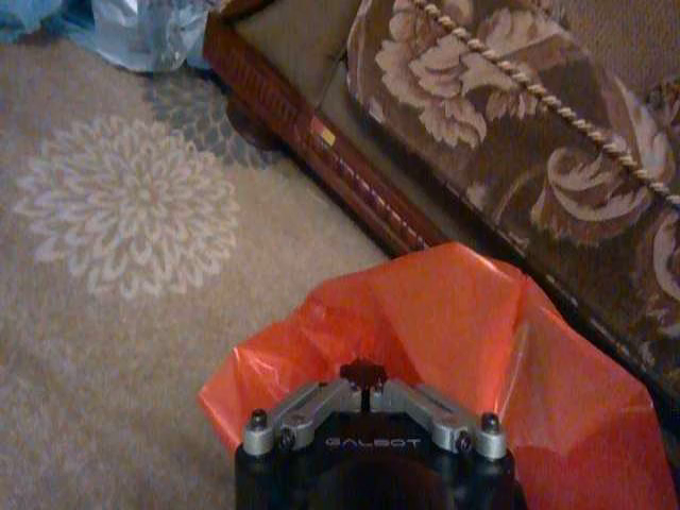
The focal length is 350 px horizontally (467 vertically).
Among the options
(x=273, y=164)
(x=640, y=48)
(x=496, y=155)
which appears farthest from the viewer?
(x=640, y=48)

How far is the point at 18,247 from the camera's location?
46.7 cm

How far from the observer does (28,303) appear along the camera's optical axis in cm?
44.1

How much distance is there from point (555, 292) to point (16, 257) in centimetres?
78.2

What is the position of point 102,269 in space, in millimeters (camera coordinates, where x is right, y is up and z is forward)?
(-356, -12, 506)

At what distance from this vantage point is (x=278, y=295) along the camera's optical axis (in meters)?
0.63

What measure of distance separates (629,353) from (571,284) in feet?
0.40

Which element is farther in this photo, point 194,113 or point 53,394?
point 194,113

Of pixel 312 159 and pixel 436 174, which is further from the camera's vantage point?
pixel 312 159

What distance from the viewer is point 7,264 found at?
0.45m

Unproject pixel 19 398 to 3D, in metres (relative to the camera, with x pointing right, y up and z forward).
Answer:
(-0.370, -0.120, 0.393)

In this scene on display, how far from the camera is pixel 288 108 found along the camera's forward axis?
2.319 ft

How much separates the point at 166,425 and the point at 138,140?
16.58 inches

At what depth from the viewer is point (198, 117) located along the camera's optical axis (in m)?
0.76

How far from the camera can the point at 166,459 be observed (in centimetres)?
43.1

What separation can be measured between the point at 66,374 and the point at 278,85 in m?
0.51

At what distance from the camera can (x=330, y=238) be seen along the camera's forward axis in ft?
2.54

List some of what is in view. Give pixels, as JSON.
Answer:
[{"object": "garbage bag", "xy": [457, 330]}]
